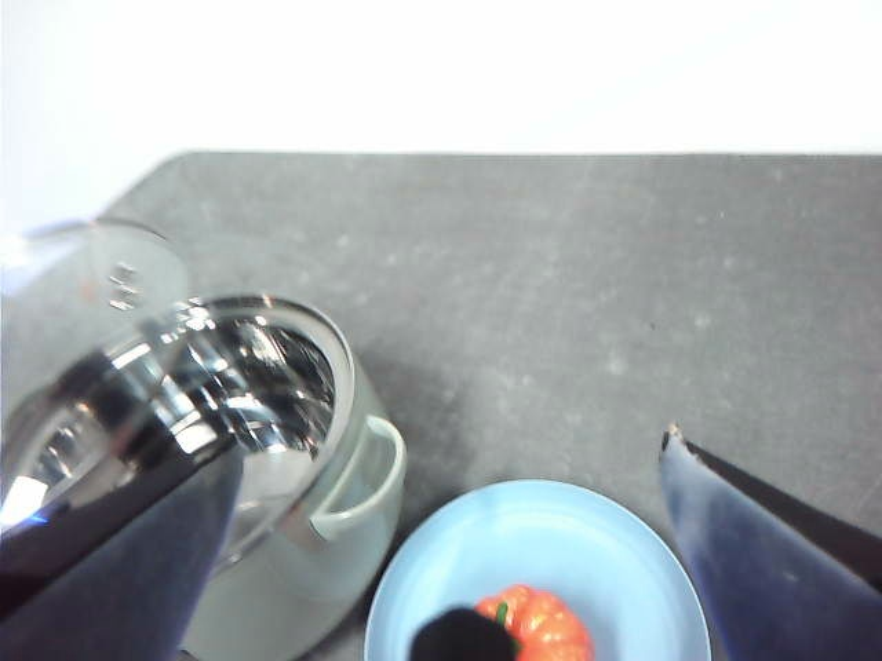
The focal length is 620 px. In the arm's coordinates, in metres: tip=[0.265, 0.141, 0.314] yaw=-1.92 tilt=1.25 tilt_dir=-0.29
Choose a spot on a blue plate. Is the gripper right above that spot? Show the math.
Blue plate: pixel (558, 537)
Spot straight below the gripper: below the image
Offset right in the image ~ 0.030 m
Offset up in the image ~ 0.146 m
Image right, in the arm's axes = (cos(yaw), sin(yaw)) = (cos(-1.92), sin(-1.92)) = (-0.342, -0.940)
Image up, in the arm's axes = (-sin(yaw), cos(yaw)) = (0.940, -0.342)
Move = offset right * image right + offset up * image up = 0.030 * (-0.342, -0.940) + 0.146 * (0.940, -0.342) = (0.127, -0.078) m
New position = tip + move = (0.265, 0.141) + (0.127, -0.078) = (0.392, 0.063) m
Length of the move = sqrt(0.127**2 + (-0.078)**2) = 0.149 m
Lined up (within 0.02 m)? 0.149 >= 0.02, so no
